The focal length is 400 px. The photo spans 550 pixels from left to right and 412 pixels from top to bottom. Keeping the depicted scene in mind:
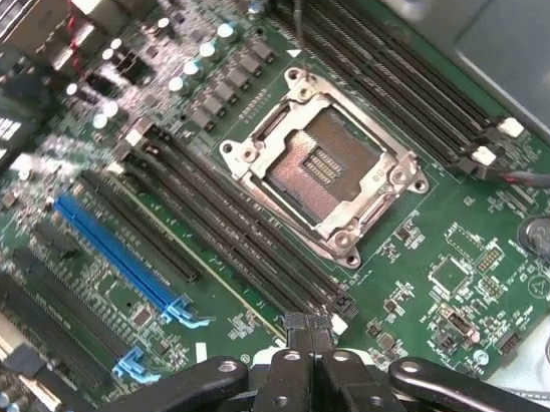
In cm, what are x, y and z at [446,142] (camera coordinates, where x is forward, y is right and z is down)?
(21.2, 9.4, -3.5)

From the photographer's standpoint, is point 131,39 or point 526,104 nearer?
point 526,104

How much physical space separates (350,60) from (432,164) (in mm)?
74

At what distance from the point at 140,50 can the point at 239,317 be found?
167mm

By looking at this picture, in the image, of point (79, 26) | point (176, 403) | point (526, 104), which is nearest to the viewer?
point (176, 403)

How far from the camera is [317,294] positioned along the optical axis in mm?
217

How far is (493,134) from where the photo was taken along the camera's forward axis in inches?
7.68

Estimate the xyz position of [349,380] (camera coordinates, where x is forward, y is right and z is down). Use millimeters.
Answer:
(95, 18, 42)

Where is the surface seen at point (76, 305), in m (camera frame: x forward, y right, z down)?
(0.231, -0.114, 0.057)

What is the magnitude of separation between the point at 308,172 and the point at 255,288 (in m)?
0.071

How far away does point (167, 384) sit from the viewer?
0.299 ft

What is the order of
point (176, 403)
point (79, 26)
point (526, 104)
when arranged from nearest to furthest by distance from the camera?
point (176, 403) → point (526, 104) → point (79, 26)

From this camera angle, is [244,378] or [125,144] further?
[125,144]

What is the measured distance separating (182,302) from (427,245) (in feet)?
0.462

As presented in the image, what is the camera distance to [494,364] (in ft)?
0.698

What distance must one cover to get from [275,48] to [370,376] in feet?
0.608

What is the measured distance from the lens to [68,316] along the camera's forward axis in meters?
0.235

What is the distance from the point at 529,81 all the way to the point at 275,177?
0.136 meters

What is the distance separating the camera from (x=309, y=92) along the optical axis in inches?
8.52

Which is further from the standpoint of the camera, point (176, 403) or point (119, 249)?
point (119, 249)

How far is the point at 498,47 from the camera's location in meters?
0.182

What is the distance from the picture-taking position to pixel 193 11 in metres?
0.230

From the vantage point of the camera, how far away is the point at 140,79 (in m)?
0.233
